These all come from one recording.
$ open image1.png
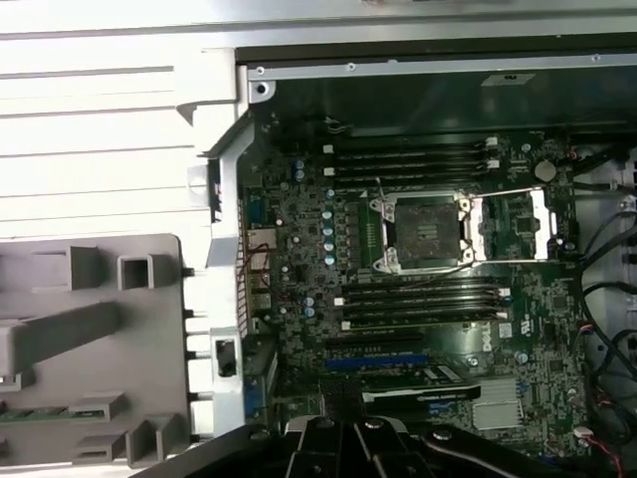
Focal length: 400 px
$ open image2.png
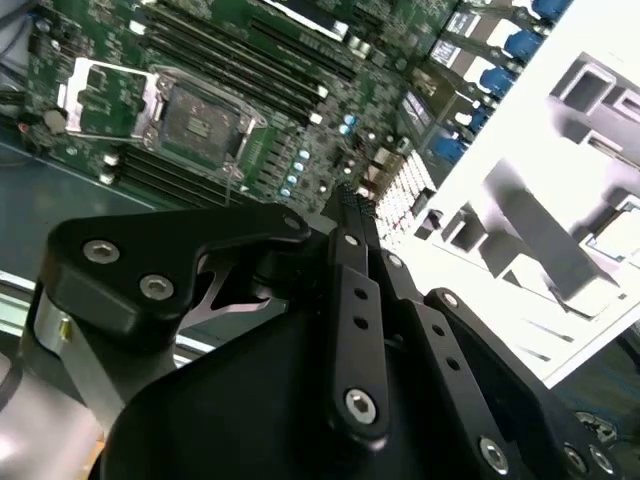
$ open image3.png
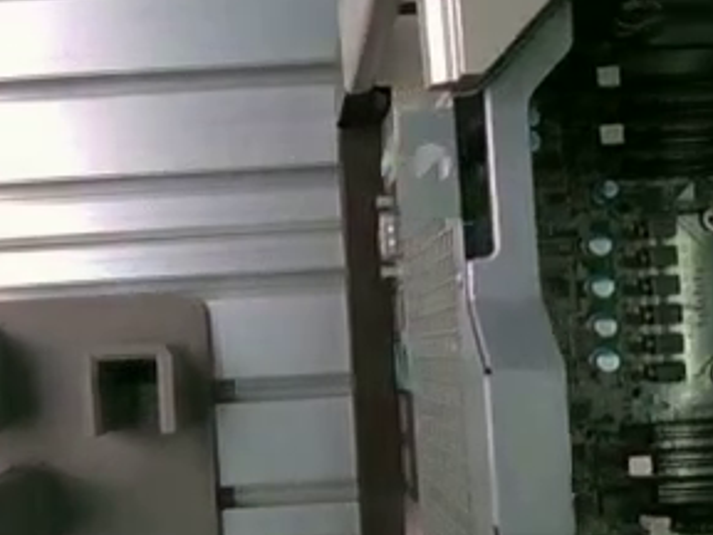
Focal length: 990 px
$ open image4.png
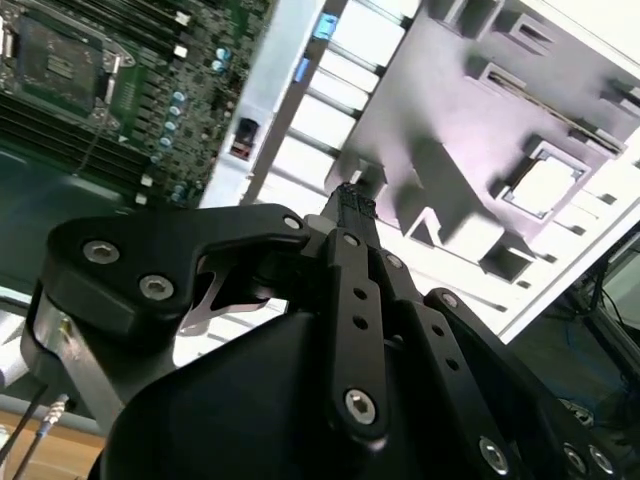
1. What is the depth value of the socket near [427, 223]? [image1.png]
36.2cm.
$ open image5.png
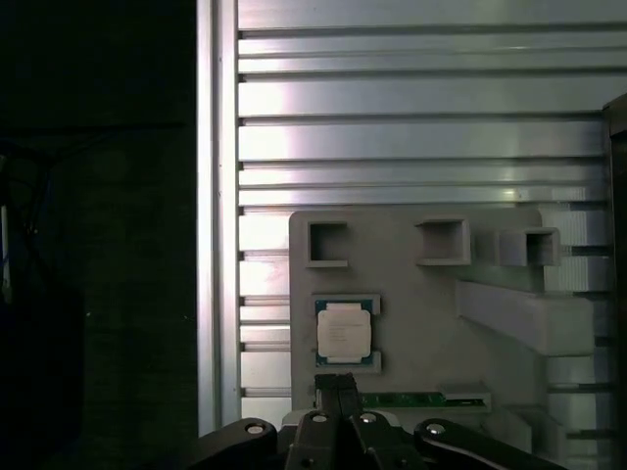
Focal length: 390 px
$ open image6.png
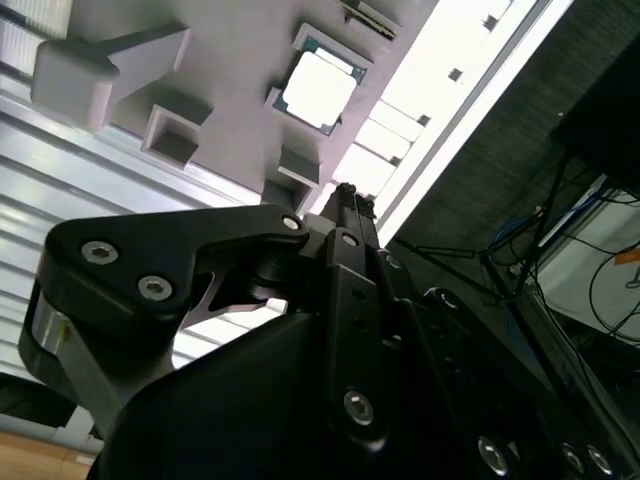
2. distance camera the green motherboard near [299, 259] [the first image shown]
36.1cm.
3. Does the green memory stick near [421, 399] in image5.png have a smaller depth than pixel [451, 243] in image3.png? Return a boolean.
False
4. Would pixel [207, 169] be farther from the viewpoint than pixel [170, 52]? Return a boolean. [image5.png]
False
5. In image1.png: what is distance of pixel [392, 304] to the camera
36.1cm.
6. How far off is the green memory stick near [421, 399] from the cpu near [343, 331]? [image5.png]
8.5cm.
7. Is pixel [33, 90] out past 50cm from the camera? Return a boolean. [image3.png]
False
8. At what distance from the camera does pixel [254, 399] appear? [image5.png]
33.8cm.
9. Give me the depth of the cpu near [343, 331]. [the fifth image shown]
31.7cm.
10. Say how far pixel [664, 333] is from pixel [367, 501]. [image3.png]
12.2cm.
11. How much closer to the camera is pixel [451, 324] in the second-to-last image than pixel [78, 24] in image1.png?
5.4cm.
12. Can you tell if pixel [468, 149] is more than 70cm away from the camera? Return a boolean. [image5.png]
False
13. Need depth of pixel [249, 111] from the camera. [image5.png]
34.7cm.
